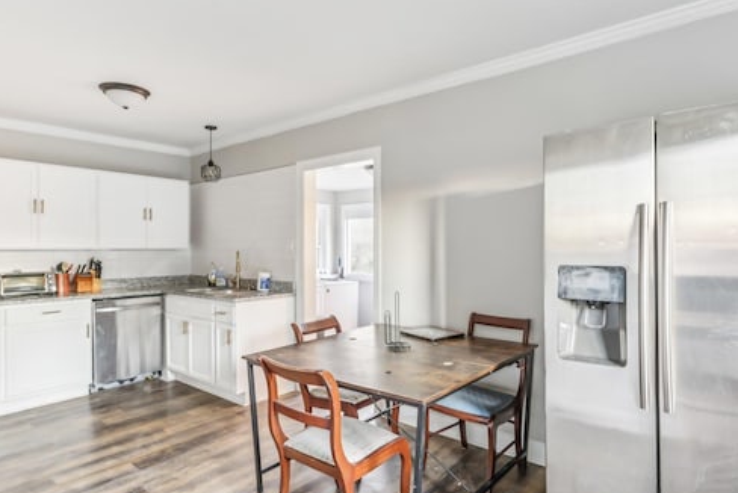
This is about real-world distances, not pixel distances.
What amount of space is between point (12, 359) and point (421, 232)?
344 centimetres

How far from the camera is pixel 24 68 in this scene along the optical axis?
3102 millimetres

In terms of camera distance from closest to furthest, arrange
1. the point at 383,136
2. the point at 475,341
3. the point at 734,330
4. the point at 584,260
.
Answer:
the point at 734,330 → the point at 584,260 → the point at 475,341 → the point at 383,136

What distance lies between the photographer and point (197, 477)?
2.70 m

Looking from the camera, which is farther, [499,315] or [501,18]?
[499,315]

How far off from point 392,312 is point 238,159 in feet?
8.40

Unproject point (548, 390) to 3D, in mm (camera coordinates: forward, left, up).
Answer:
(1922, -763, -616)

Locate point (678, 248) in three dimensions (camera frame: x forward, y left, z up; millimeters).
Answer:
(1636, -1120, -10)

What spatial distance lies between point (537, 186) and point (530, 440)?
5.16 ft

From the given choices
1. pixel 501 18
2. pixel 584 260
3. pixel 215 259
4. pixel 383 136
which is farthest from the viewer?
pixel 215 259

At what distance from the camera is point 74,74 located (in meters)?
3.20

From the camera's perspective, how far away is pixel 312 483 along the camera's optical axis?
103 inches

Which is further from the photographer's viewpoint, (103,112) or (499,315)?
(103,112)

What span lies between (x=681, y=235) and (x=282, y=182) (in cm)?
345

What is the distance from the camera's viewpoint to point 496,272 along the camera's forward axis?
9.70 feet

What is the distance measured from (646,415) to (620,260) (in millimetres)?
587

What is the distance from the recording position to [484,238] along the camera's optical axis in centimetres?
301

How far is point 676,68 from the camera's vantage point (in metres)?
2.35

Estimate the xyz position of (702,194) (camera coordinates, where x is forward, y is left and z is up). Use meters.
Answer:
(1.60, -1.18, 0.18)

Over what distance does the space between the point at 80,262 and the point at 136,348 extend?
1.10 meters

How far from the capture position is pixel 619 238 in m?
1.76

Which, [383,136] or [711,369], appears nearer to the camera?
[711,369]

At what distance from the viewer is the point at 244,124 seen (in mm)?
4491
